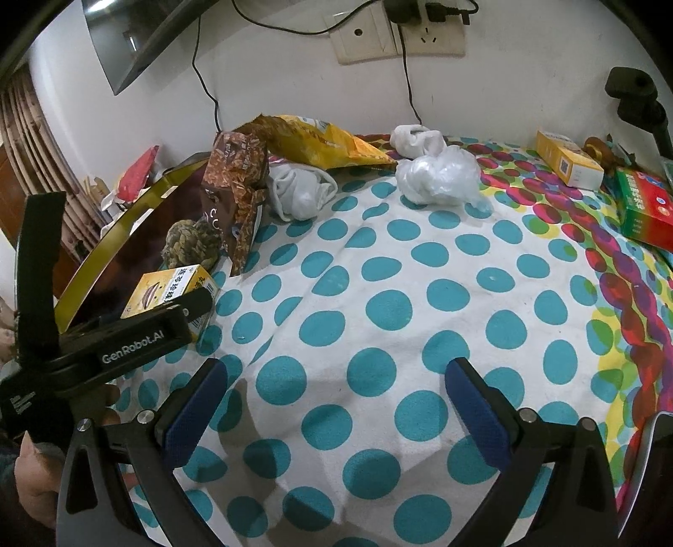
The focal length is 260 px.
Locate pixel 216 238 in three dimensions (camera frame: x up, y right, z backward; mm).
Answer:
(41, -104, -206)

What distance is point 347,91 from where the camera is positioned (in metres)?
0.290

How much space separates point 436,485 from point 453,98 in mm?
368

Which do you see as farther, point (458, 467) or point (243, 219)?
point (243, 219)

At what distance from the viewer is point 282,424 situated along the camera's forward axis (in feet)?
0.372

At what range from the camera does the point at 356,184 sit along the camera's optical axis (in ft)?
0.776

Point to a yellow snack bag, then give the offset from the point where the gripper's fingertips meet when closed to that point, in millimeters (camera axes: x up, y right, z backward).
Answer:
[319, 139], offset (153, -15, -55)

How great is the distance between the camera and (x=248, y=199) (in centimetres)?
17.2

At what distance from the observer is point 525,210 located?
6.30 inches

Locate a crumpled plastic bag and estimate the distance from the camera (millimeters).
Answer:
[442, 177], 161 millimeters

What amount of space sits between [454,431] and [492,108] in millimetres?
338

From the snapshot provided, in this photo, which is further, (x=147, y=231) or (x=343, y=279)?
(x=147, y=231)

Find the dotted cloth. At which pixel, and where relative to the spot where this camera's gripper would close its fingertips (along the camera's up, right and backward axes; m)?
[378,303], offset (0.026, 0.023, -0.016)

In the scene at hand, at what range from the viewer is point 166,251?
0.186 meters

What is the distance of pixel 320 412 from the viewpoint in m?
0.114

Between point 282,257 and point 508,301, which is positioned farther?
point 282,257

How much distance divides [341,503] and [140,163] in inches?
33.39

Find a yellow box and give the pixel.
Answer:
(567, 160)

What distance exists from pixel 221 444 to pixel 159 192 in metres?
0.422

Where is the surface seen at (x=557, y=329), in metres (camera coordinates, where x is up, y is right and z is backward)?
(-0.024, 0.120, -0.101)

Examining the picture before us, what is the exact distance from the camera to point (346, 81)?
277 mm
